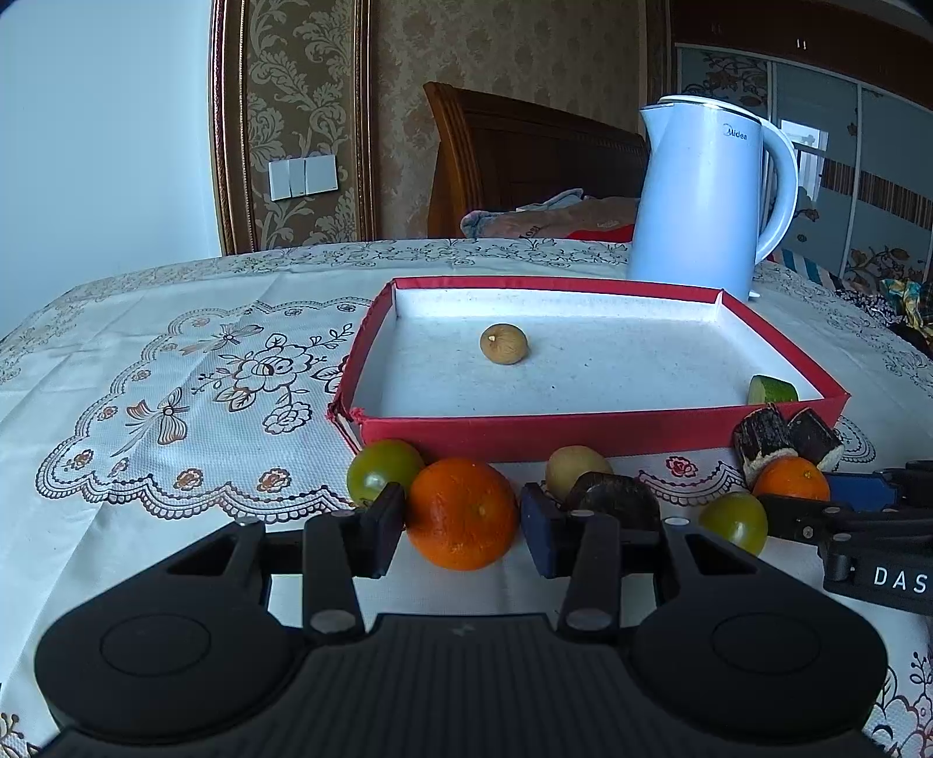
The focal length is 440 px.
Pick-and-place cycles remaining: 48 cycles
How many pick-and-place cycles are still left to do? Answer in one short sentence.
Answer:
There are 48 cycles remaining.
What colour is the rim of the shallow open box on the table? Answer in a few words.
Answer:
Dark red
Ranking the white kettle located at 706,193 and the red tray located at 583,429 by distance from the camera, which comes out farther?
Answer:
white kettle
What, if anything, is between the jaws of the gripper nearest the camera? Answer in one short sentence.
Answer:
An orange, round citrus fruit is between the gripper's jaws.
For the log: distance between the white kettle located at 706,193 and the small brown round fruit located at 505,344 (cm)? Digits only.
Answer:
29
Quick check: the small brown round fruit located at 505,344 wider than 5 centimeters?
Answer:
no
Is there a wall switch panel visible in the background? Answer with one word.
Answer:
Yes
